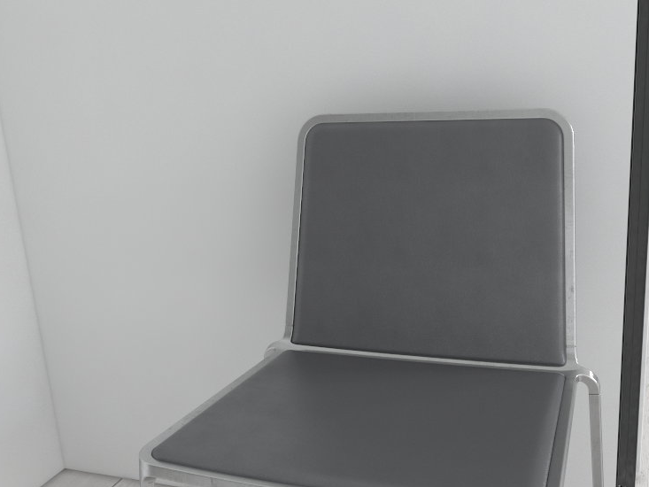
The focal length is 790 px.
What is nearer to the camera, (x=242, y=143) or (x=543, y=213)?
(x=543, y=213)

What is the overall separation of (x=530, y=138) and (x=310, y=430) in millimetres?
514

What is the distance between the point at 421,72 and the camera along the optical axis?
1270 millimetres

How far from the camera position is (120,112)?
1500 millimetres

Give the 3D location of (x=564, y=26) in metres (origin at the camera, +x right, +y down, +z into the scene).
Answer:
(0.36, -0.32, 1.17)

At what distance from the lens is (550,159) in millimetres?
1100

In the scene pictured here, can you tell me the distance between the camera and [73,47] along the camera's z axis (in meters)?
1.50

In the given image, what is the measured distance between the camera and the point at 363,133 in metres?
1.20

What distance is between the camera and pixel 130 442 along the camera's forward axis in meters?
1.71

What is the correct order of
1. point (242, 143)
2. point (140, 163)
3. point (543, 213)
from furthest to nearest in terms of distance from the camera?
point (140, 163), point (242, 143), point (543, 213)

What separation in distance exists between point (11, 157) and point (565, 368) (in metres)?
1.16

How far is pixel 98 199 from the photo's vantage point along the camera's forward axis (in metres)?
1.57

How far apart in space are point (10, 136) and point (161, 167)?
1.16 ft

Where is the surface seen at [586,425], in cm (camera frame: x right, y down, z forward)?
(45, 31, 132)

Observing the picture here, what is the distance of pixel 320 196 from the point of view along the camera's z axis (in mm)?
1232

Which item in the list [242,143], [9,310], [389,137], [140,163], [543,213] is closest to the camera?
[543,213]

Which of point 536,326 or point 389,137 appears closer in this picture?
point 536,326

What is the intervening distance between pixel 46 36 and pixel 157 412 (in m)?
0.78

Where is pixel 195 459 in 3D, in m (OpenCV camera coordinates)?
(-0.15, 0.25, 0.89)

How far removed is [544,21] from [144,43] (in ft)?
2.31

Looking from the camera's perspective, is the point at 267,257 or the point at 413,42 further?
the point at 267,257

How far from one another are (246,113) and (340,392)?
1.89 ft

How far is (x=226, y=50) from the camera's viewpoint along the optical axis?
4.55 feet
